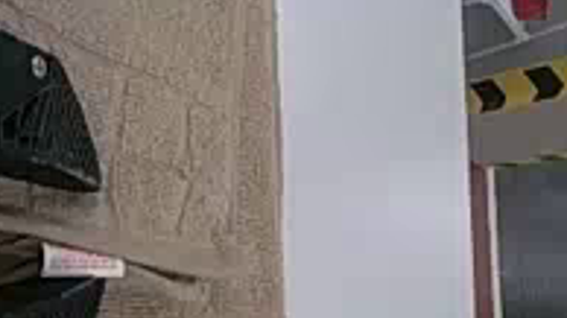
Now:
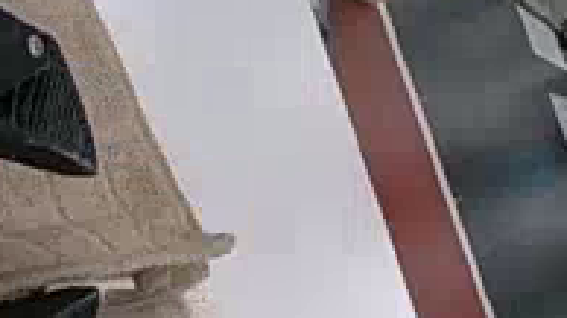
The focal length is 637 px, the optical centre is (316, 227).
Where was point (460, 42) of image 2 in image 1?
[553, 218]
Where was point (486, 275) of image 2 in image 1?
out of view
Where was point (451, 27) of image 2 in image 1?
[548, 202]
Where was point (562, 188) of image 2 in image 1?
out of view
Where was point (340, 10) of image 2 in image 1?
hidden
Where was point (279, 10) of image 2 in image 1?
out of view
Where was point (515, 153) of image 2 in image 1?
out of view
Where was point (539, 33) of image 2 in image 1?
out of view
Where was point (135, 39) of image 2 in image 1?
out of view
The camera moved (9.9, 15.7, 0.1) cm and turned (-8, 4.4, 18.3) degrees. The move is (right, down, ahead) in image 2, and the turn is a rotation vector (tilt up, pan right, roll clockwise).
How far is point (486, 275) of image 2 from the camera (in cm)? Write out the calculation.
Match in image 1: out of view, so can't triangulate
Depth ≈ 326.7 cm
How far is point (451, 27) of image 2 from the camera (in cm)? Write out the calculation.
Match in image 1: (548, 202)
Lens distortion: small
Without the rotation = (548, 202) rotated by (8, -4.4, -18.3) degrees = (466, 51)
Parallax in y = 51 - 27 = 24 px
Pixels from centre = 51 - 227 = -176 px
Depth = (focal length * move down - pixels from centre * move ahead) / parallax = (637 * 15.7 - (-176) * 0.1) / 24 = (10000.9 - (-17.6)) / 24 = 10018.5 / 24 = 417.4 cm
